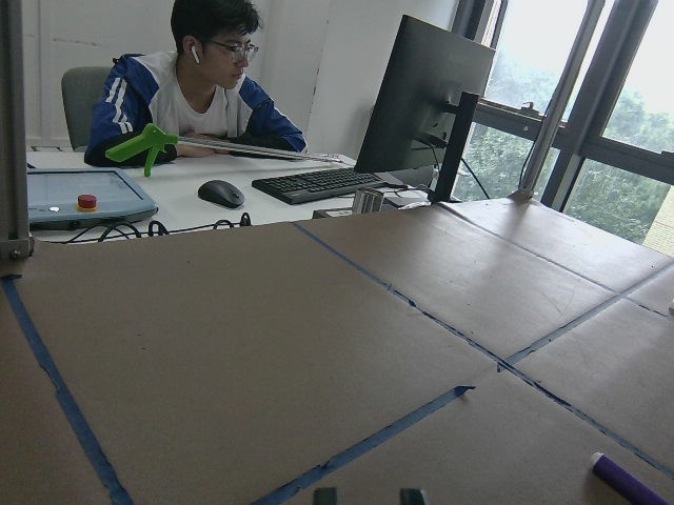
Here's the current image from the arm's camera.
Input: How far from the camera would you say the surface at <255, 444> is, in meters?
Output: 0.367 meters
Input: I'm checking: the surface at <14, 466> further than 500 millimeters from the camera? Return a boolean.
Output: false
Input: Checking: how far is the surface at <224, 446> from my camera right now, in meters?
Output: 0.358 meters
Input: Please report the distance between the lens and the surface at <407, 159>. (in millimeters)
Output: 1169 millimeters
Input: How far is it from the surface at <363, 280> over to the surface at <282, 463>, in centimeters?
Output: 33.4 centimeters
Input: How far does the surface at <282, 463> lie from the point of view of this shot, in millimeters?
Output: 356 millimeters
